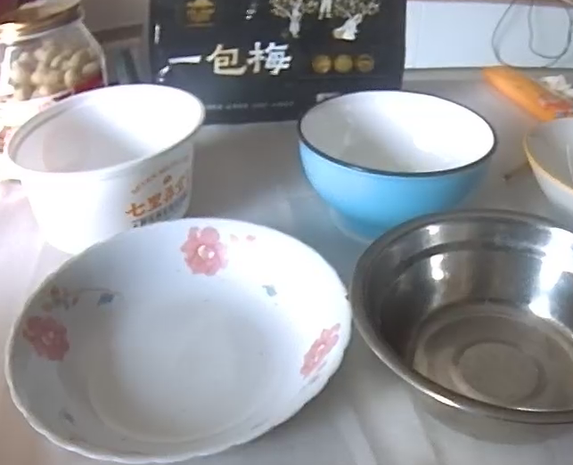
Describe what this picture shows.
Several bowls, including a flower-patterned one, a blue one and a metal one, sit on a pale surface with a black package and a jar behind them.
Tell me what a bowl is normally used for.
A bowl is normally used for holding or serving food.
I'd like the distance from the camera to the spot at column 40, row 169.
about 19 inches
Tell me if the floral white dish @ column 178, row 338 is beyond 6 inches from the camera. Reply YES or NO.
YES
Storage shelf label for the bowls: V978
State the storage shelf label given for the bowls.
The storage shelf label for the bowls is V978.
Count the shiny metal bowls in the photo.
There is one shiny metal bowl.
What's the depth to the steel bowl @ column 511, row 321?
about 15 inches
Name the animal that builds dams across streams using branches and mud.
Beavers build dams across streams using branches and mud.
